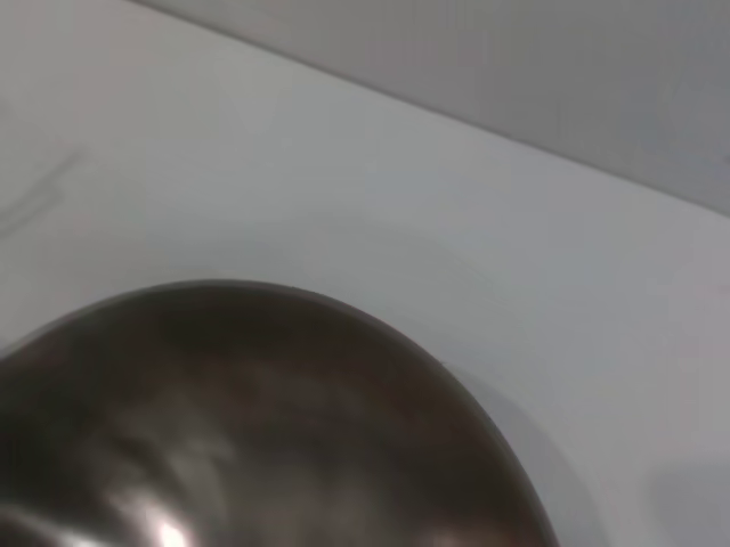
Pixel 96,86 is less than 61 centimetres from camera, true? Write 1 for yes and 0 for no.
1
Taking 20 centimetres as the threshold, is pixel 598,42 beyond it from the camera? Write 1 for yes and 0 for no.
1
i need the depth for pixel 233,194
Roughly 36.6 centimetres
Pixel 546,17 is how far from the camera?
Roughly 34.1 centimetres
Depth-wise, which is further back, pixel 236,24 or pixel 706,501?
Pixel 236,24
